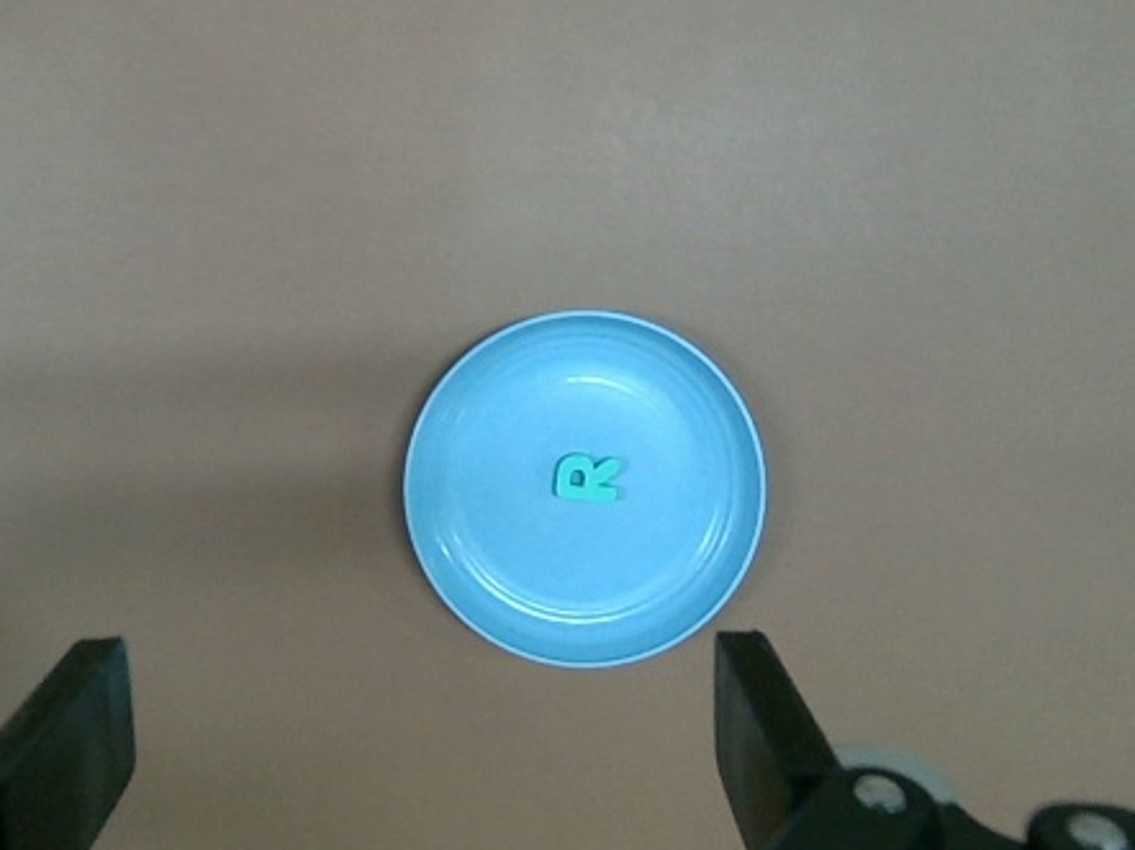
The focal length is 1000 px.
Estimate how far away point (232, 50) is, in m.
0.564
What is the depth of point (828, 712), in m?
0.568
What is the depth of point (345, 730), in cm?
57.7
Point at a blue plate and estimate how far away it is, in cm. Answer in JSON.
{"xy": [584, 463], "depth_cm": 55.6}
